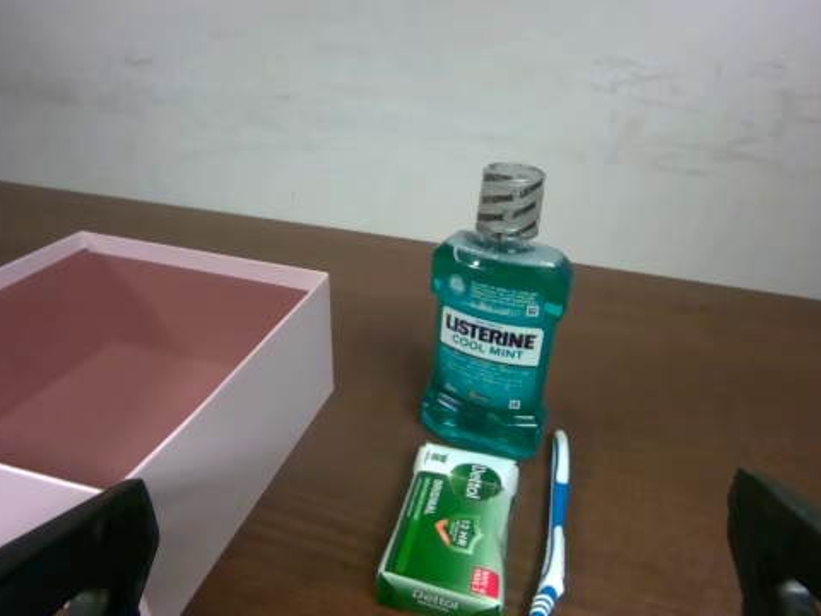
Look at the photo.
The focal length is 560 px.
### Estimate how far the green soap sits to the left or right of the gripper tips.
0.4 inches right

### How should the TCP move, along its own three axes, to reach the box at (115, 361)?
9.1 inches left / 5.5 inches down / 11.3 inches forward

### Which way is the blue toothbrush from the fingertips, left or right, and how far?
2.3 inches right

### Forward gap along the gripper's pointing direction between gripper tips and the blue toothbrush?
4.2 inches

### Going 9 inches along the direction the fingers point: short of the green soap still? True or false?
false

